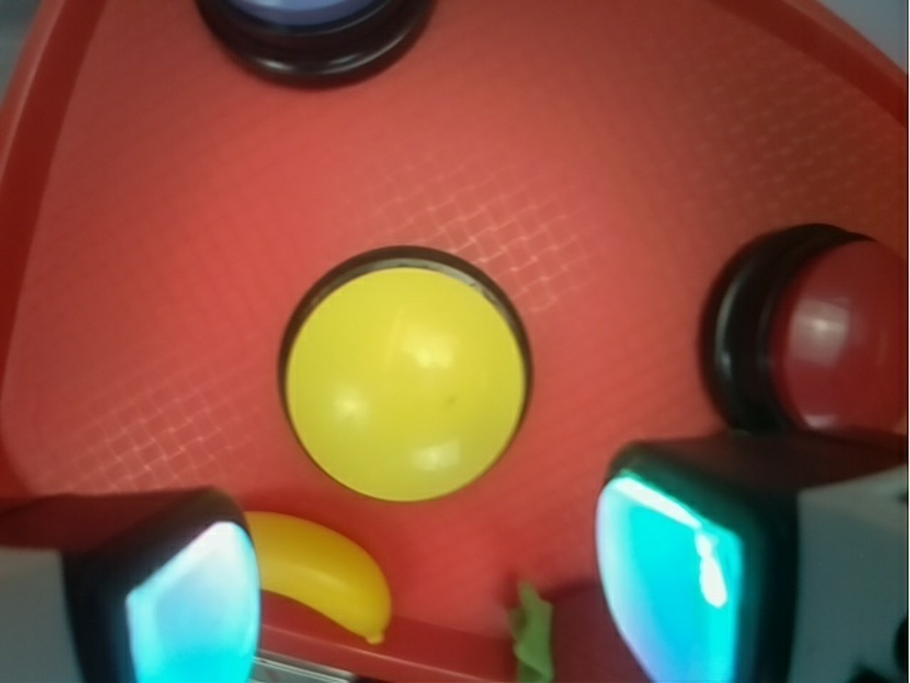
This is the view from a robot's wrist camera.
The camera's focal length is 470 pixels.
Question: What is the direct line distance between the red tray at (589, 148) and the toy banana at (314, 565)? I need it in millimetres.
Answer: 174 mm

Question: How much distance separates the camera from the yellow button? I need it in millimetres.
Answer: 134 mm

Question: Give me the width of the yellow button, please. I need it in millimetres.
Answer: 69 mm

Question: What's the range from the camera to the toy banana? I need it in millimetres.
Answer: 154 mm

